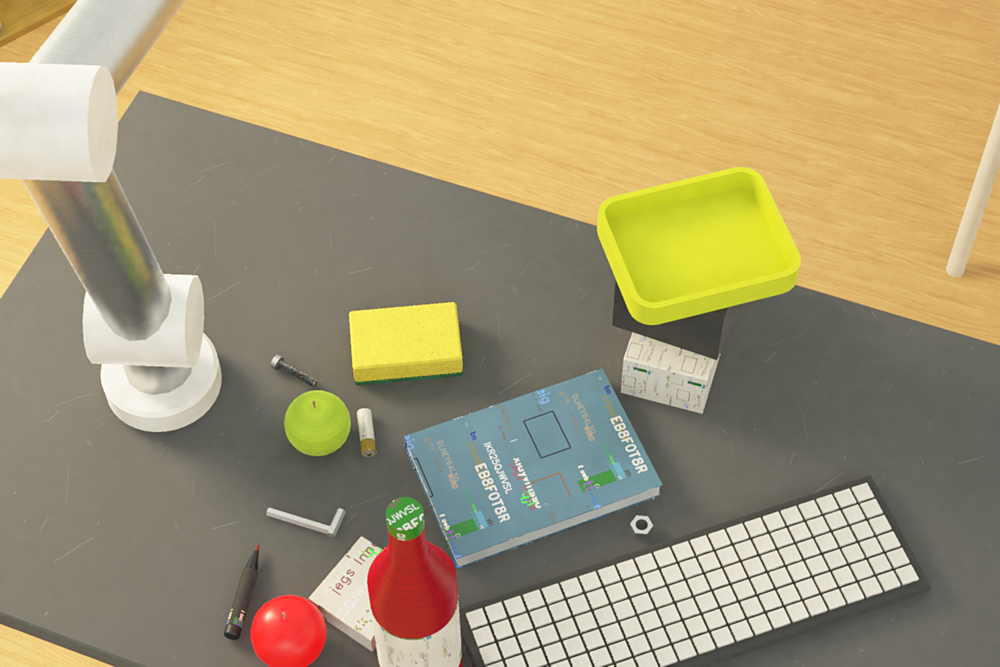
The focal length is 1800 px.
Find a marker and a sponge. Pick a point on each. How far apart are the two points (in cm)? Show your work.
Marker: at (242, 597), depth ≈ 170.3 cm
Sponge: at (405, 344), depth ≈ 184.4 cm
Offset in the image plane ≈ 28.1 cm
Depth offset = 184.4 - 170.3 = 14.1 cm
Distance = √(offset in the image plane² + depth offset²) = √(28.1² + 14.1²) = 31.4 cm
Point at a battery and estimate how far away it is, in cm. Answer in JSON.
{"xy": [366, 433], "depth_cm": 180.6}
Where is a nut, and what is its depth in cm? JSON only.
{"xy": [644, 522], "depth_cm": 175.6}
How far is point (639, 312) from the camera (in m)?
1.717
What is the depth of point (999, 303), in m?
2.827
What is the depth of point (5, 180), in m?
2.987
